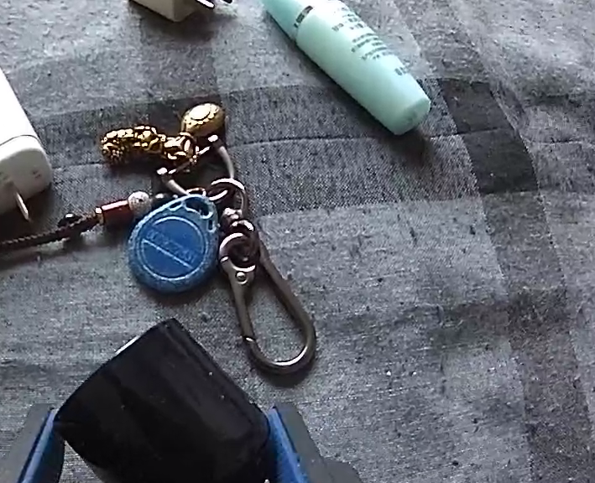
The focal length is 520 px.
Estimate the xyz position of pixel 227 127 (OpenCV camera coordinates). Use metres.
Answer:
(-0.024, -0.040, 0.180)

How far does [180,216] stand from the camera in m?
0.157

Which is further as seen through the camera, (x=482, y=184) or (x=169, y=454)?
(x=482, y=184)

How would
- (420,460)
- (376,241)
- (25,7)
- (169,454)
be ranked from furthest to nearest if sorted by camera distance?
(25,7) → (376,241) → (420,460) → (169,454)

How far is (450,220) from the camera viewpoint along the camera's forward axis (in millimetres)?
175

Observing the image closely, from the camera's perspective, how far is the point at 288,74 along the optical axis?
0.193 m

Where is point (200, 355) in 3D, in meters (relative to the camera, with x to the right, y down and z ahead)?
(-0.021, 0.025, 0.109)

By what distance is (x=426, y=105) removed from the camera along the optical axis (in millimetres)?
181

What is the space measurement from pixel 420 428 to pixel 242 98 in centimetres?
12.8

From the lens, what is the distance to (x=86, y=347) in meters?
0.139

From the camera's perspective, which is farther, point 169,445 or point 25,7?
point 25,7

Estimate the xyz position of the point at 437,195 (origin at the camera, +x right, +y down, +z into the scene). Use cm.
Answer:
(5.0, -1.6, 17.8)

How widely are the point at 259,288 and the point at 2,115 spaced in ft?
0.333

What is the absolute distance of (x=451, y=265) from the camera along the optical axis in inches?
6.61

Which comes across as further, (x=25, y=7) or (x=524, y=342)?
(x=25, y=7)

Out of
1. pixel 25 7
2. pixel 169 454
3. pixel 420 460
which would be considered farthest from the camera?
pixel 25 7

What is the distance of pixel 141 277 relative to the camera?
15.0 cm

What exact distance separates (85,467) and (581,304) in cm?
17.6

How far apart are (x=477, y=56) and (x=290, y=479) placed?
7.60 inches

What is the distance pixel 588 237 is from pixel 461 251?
0.205 ft

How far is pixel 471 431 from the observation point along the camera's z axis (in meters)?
0.148

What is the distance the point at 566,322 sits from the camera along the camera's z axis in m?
0.167

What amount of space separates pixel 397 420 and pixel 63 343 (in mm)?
102
